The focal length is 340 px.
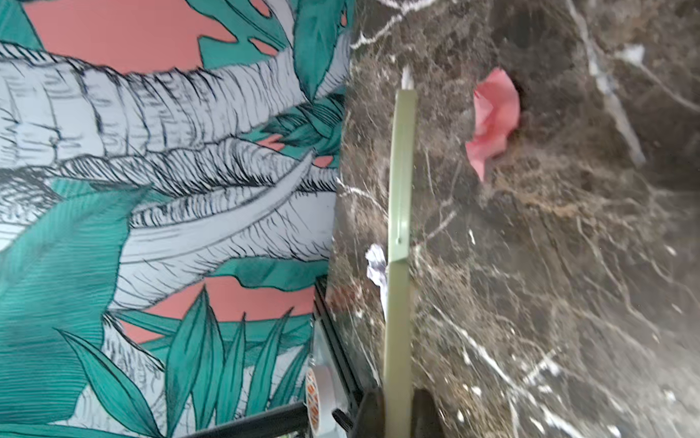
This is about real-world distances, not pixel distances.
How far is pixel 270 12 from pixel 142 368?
0.53 m

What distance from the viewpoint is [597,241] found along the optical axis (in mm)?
140

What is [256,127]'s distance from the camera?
49.1 centimetres

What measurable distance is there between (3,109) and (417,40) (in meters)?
0.43

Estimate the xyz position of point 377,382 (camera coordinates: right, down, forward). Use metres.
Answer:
(0.033, 0.168, 0.379)

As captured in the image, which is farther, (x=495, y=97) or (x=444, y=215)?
(x=444, y=215)

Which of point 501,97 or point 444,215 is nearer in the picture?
point 501,97

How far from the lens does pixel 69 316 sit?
1.690 ft

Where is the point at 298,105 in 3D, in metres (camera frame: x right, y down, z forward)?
(-0.069, -0.150, 0.497)

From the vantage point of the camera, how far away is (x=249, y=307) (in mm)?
601

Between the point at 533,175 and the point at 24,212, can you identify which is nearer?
the point at 533,175

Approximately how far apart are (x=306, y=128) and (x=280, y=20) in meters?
0.13

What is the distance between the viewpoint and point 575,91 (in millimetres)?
147

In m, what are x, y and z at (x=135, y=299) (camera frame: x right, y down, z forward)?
(-0.299, 0.106, 0.534)

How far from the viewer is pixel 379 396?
3.51 inches

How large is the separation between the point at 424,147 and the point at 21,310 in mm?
544

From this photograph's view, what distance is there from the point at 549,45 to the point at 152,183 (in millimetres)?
476

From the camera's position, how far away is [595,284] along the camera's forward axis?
142mm

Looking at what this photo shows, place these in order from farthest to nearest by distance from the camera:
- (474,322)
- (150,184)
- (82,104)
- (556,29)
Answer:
1. (150,184)
2. (82,104)
3. (474,322)
4. (556,29)

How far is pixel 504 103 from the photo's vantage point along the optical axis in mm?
181

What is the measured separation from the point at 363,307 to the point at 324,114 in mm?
268

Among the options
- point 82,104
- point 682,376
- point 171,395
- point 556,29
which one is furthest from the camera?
point 171,395

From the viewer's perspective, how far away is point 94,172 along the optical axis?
454 millimetres
